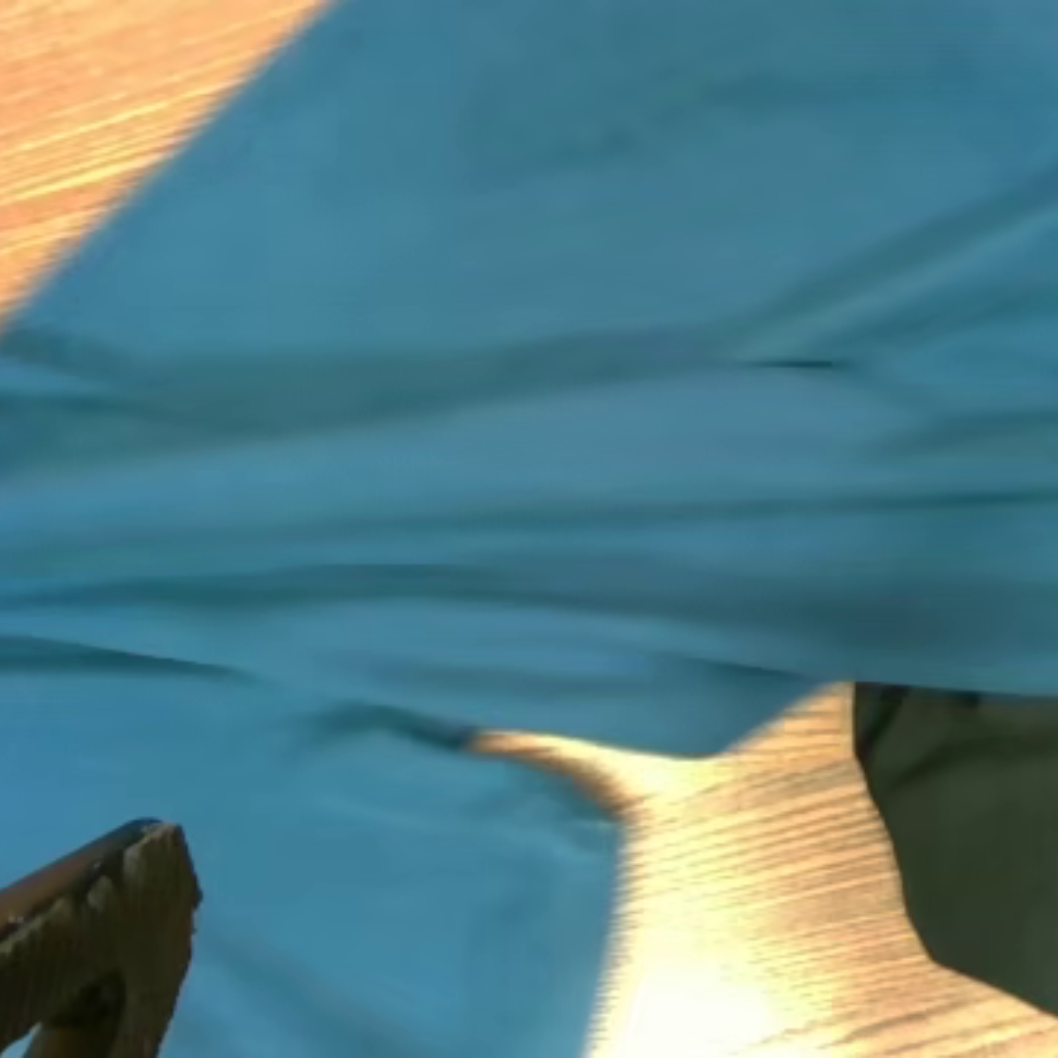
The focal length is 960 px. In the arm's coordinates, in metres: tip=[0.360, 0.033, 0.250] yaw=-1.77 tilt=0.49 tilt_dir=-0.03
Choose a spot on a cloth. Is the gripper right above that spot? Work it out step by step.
Cloth: pixel (648, 333)
Going straight down, the gripper lands at: (703, 656)
Error right in the image ≈ -0.021 m
Error up in the image ≈ 0.121 m
Image right, in the arm's axes = (cos(yaw), sin(yaw)) = (cos(-1.77), sin(-1.77)) = (-0.198, -0.980)
Image up, in the arm's axes = (-sin(yaw), cos(yaw)) = (0.980, -0.198)
Move = error right · image right + error up · image up = -0.021 · (-0.198, -0.980) + 0.121 · (0.980, -0.198) = (0.123, -0.003) m
New position = tip + move = (0.360, 0.033) + (0.123, -0.003) = (0.483, 0.030) m
Length of the move = √(0.123² + (-0.003)²) = 0.123 m
Lined up (within 0.02 m)? 0.123 ≥ 0.02, so no
